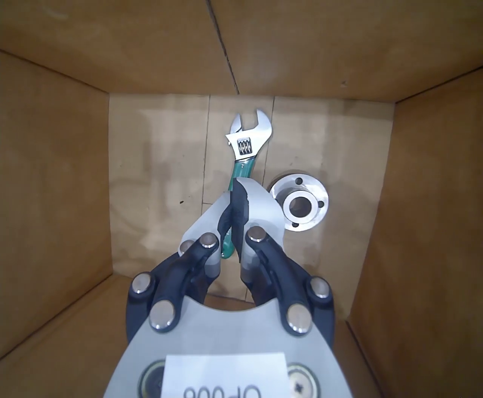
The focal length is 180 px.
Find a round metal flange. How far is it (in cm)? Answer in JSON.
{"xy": [302, 196], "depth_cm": 16.6}
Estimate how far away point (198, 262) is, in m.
0.079
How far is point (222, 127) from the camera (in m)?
0.183
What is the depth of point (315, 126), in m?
0.170
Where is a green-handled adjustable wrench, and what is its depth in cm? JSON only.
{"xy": [247, 143], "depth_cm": 17.8}
